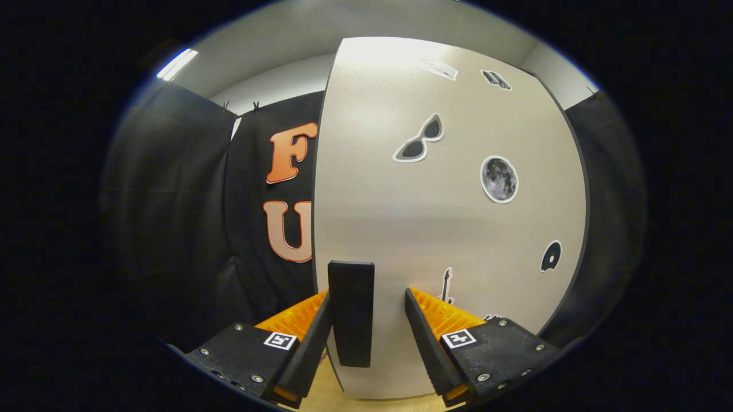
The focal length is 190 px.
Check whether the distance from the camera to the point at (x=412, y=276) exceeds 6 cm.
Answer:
yes
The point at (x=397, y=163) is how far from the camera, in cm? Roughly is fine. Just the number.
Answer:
13
